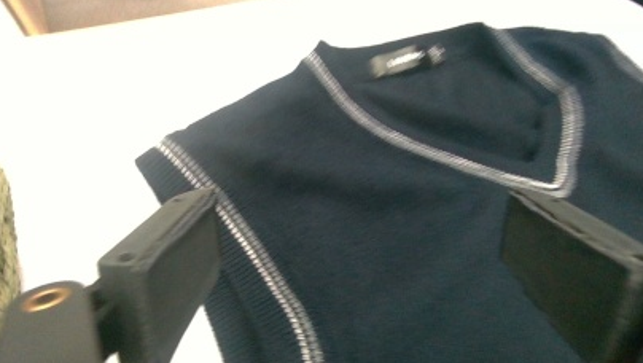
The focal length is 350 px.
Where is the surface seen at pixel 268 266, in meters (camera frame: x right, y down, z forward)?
(-0.025, 0.041, 0.164)

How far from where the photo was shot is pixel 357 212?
184mm

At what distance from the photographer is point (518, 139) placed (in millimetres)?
230

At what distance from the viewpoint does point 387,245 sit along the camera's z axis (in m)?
0.18

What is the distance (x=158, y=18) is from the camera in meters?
0.32

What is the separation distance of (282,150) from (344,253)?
0.07 meters

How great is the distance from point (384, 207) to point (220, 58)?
16.9 cm

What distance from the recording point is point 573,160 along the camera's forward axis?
229 millimetres

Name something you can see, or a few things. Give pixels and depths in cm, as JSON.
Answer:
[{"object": "neck label", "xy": [405, 59], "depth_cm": 27.4}]

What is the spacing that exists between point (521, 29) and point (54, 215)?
37.8 centimetres

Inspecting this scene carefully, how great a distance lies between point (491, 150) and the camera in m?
0.23

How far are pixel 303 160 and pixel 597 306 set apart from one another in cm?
15.6

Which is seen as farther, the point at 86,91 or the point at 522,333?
the point at 86,91

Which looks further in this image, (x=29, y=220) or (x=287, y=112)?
(x=287, y=112)

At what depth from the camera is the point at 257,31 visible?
12.60 inches

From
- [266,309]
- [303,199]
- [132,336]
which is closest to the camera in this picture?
[132,336]

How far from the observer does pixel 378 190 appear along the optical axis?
0.19 m

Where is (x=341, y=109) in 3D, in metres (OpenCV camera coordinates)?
(0.013, -0.048, 0.231)
